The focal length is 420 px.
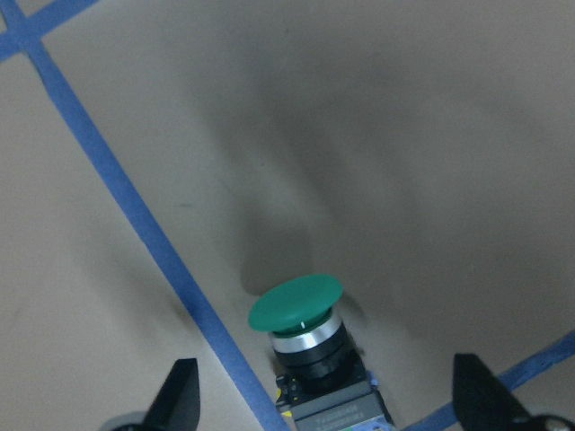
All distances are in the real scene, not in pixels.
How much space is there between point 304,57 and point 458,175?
82mm

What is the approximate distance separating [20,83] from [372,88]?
5.77 inches

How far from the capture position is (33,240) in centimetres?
17.5

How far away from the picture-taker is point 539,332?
184 mm

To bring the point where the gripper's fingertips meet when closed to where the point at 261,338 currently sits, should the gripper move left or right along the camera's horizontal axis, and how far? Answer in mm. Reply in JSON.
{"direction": "left", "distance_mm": 25}

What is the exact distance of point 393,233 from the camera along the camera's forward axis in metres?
0.179

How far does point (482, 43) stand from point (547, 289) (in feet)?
0.362

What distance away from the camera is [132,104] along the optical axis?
0.568 feet

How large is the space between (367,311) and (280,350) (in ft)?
0.148

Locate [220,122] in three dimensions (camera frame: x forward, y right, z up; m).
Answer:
(0.174, -0.030, 0.039)

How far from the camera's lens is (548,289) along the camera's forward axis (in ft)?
0.600

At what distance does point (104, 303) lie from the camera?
0.178 meters

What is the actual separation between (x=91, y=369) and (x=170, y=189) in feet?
0.281

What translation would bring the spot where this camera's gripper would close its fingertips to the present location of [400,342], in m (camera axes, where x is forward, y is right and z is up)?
(0.023, 0.036, 0.002)

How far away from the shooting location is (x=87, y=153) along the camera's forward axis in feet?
0.574

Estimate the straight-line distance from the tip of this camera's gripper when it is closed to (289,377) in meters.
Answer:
0.015

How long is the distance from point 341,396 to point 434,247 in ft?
0.240

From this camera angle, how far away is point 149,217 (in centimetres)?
17.7

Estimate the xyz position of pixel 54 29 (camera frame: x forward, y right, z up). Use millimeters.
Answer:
(171, -98, 77)

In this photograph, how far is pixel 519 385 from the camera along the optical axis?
0.610 feet

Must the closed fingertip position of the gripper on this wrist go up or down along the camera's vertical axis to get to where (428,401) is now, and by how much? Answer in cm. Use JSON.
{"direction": "down", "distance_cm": 2.5}

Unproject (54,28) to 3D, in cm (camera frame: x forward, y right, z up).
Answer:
(17.1, -9.8, 7.7)
